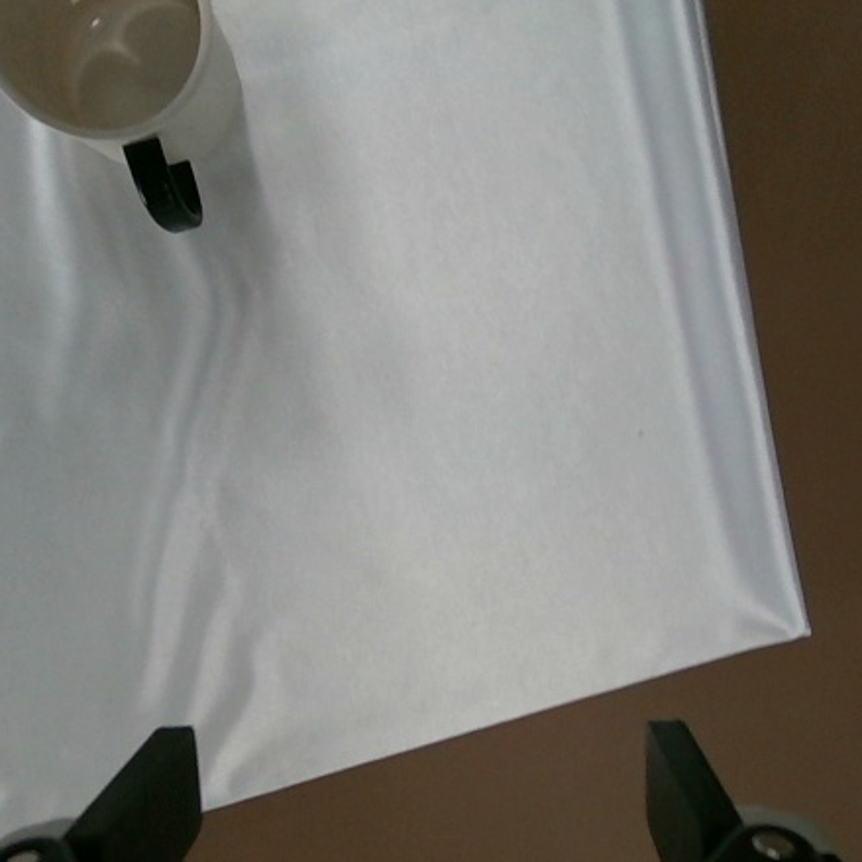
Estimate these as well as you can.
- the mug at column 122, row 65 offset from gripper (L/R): Left 165 millimetres
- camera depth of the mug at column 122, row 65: 382 millimetres
